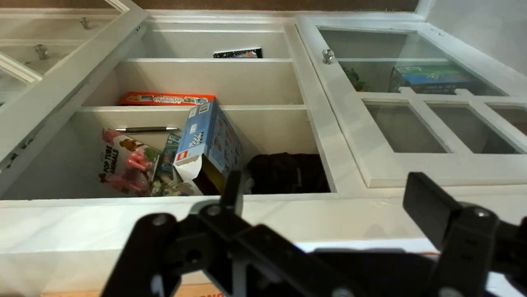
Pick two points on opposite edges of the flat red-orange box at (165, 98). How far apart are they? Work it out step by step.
True size: about 27.3 cm
Endpoints: (121, 98), (215, 99)
Apparent size = sqrt((215 - 121)^2 + (99 - 98)^2) = 94 px
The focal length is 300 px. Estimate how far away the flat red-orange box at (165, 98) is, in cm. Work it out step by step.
Distance = focal length * true size / apparent size = 300 * 27.3 / 94 = 87.1 cm
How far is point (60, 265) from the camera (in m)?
0.337
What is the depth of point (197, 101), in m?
0.904
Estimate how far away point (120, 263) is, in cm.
8.7
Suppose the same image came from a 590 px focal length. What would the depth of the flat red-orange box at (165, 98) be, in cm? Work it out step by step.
Distance = focal length * true size / apparent size = 590 * 27.3 / 94 = 171.4 cm
